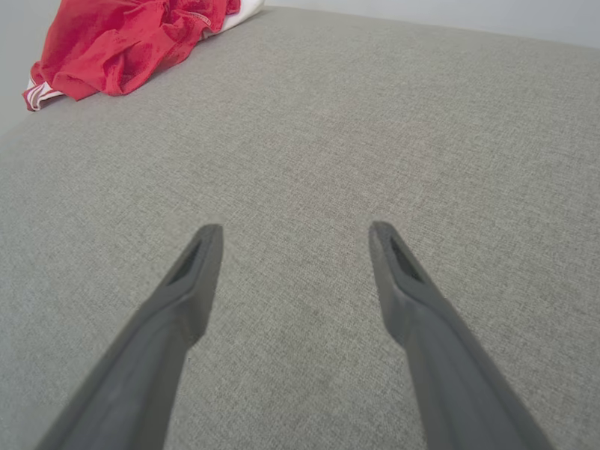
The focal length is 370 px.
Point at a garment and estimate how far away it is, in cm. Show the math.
Pixel: (117, 37)
Opposite edges: (44, 47), (239, 11)
Size in pixels = √((239 − 44)² + (47 − 11)²) = 198 px
Physical size ≈ 22.6 cm
Depth = focal length × physical size / size in pixels = 370 × 22.6 / 198 = 42.2 cm
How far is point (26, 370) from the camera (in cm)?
21.3
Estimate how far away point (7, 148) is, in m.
0.376
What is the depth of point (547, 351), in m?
0.142
